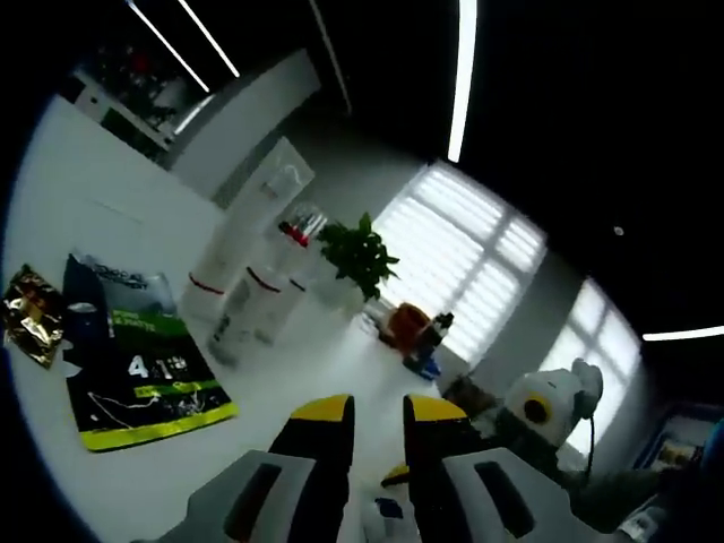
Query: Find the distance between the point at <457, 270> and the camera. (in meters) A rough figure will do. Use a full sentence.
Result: The point at <457, 270> lies at roughly 2.34 meters from the camera.
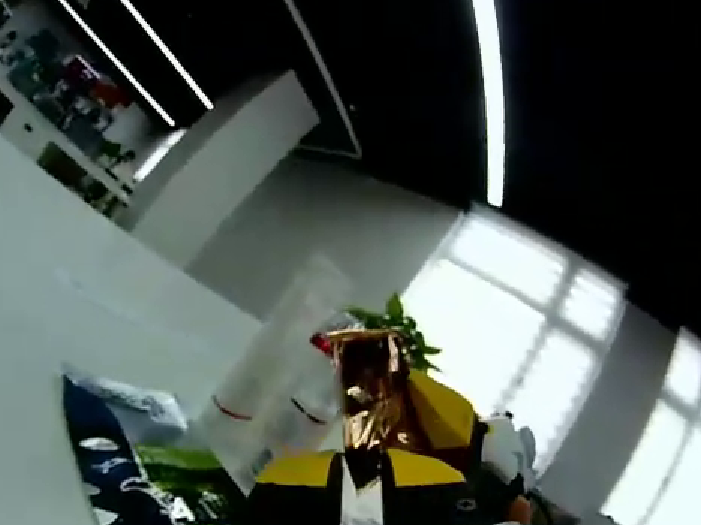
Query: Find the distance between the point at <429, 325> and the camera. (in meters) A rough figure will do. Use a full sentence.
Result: The point at <429, 325> lies at roughly 2.40 meters from the camera.
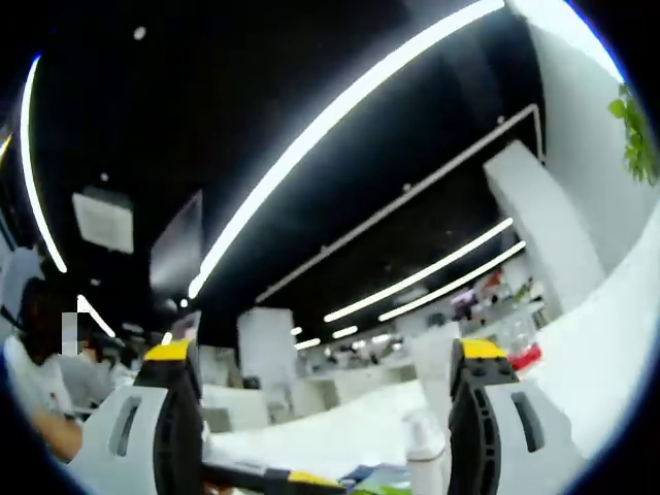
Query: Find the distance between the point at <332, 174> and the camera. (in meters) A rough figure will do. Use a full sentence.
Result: The point at <332, 174> lies at roughly 2.46 meters from the camera.
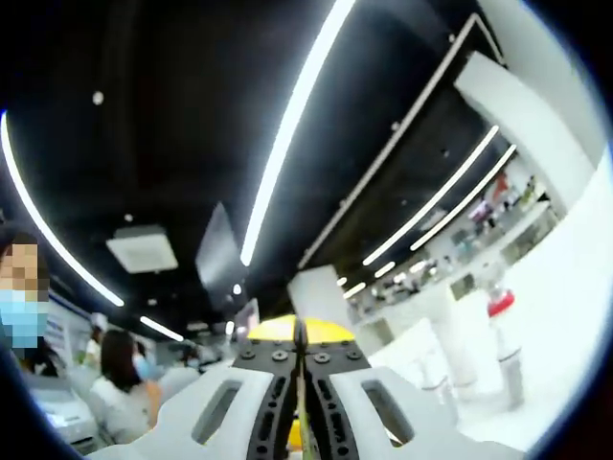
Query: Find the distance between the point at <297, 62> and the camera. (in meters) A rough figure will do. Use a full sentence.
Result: The point at <297, 62> lies at roughly 1.47 meters from the camera.
